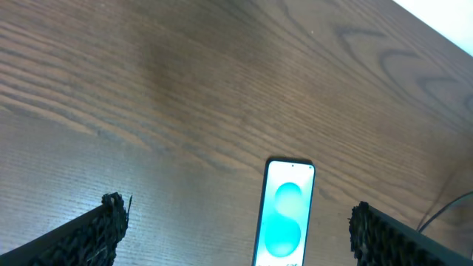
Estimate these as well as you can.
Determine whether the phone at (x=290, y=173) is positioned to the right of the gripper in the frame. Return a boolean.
true

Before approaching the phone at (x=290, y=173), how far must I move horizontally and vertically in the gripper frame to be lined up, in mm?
Go 70 mm right and 119 mm down.

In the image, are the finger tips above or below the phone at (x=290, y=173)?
In the image, the finger tips are below the phone at (x=290, y=173).

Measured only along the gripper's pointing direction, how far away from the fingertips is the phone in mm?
197 mm more.

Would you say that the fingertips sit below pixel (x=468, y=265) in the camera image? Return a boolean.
False.

